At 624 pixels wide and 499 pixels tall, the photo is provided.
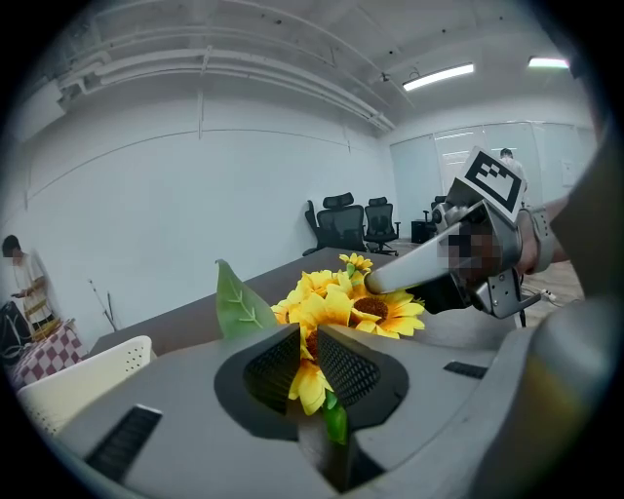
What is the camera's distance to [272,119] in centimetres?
148.0

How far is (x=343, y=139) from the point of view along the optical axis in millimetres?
2203

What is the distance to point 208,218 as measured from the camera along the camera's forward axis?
1.284 meters

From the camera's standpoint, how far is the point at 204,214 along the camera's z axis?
1257mm

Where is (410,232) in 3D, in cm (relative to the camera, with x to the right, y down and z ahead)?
(230.0, -40.0, 301.9)

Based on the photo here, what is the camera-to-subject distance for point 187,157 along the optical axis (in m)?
1.056

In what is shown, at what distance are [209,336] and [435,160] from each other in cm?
385.8

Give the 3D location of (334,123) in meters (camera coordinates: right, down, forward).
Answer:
(0.402, -2.178, 2.054)

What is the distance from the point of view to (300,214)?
1893 millimetres

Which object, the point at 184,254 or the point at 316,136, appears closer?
the point at 184,254

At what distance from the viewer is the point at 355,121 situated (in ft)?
7.686

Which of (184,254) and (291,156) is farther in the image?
(291,156)

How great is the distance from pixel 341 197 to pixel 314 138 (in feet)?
3.794

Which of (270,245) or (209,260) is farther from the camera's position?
(270,245)

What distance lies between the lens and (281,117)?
1.539 meters

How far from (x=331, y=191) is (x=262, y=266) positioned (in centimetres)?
148.6

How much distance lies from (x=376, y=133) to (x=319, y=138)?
1.983 meters
